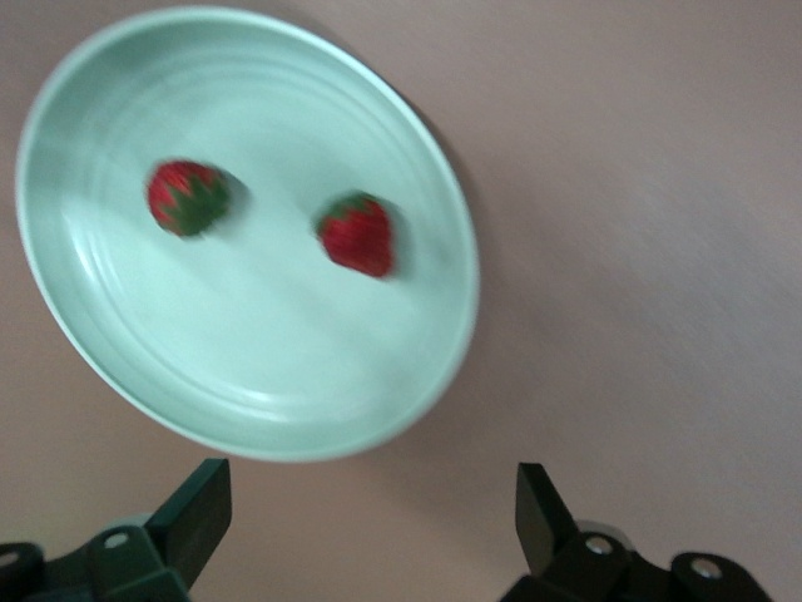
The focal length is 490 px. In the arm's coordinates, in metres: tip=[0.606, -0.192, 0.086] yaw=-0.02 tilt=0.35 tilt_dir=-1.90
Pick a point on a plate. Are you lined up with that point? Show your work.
Plate: at (263, 350)
Spot straight below the gripper: (399, 374)
Offset right in the image: about -0.071 m
Offset up in the image: about 0.004 m
Image right, in the arm's axes = (cos(yaw), sin(yaw)) = (cos(-0.02), sin(-0.02)) = (1.000, -0.020)
Image up, in the arm's axes = (-sin(yaw), cos(yaw)) = (0.020, 1.000)
Move = offset right * image right + offset up * image up = -0.071 * (1.000, -0.020) + 0.004 * (0.020, 1.000) = (-0.071, 0.005) m
New position = tip + move = (0.606, -0.192) + (-0.071, 0.005) = (0.535, -0.187) m
Distance to move = sqrt((-0.071)^2 + 0.005^2) = 0.071 m
Lined up (within 0.02 m)? 0.071 >= 0.02, so no
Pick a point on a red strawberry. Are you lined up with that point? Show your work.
Red strawberry: at (188, 193)
Spot straight below the gripper: (399, 374)
Offset right in the image: about -0.079 m
Offset up in the image: about 0.088 m
Image right, in the arm's axes = (cos(yaw), sin(yaw)) = (cos(-0.02), sin(-0.02)) = (1.000, -0.020)
Image up, in the arm's axes = (-sin(yaw), cos(yaw)) = (0.020, 1.000)
Move = offset right * image right + offset up * image up = -0.079 * (1.000, -0.020) + 0.088 * (0.020, 1.000) = (-0.077, 0.090) m
New position = tip + move = (0.606, -0.192) + (-0.077, 0.090) = (0.529, -0.102) m
Distance to move = sqrt((-0.077)^2 + 0.090^2) = 0.118 m
Lined up (within 0.02 m)? 0.118 >= 0.02, so no
